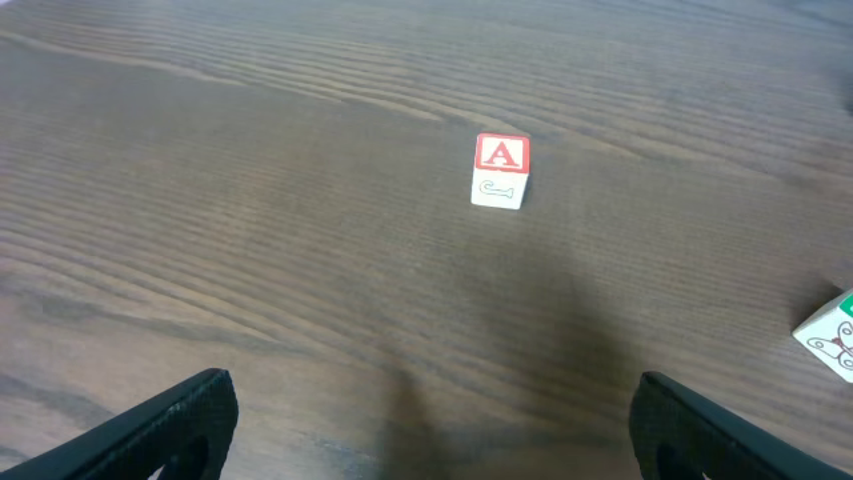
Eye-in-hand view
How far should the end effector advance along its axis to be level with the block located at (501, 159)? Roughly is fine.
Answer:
It's 16 centimeters.
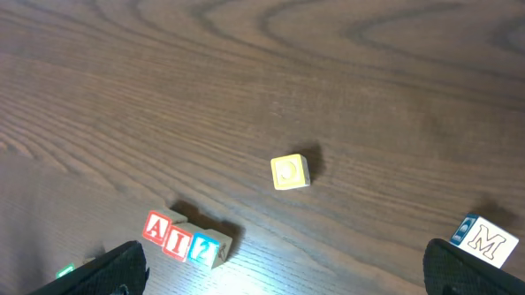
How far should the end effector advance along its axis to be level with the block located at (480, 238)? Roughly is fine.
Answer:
It's 10 centimeters.
